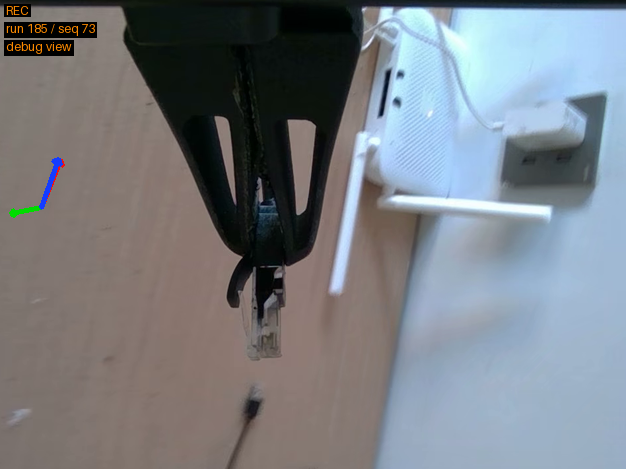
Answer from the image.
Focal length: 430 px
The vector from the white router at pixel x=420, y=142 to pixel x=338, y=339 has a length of 9.3 in.
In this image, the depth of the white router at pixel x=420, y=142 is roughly 19.1 in.
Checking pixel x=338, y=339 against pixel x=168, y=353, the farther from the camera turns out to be pixel x=338, y=339.
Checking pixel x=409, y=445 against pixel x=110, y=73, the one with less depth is pixel x=110, y=73.
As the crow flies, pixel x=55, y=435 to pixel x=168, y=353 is 3.6 in.
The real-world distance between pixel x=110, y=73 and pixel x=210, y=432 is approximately 12.1 in.
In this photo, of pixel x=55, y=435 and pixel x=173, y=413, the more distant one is pixel x=173, y=413.
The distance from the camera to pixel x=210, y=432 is 14.9 in.
